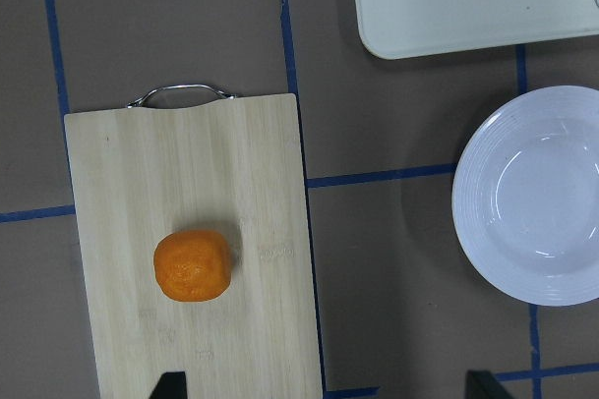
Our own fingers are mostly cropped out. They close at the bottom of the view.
- What's the distance from my viewpoint to the plate at 525,186? Measure in cm. Number only.
= 47.9
- left/right + up/down from the gripper's centerline to the plate at 525,186
Measure in cm.
= right 23.6, then up 5.6
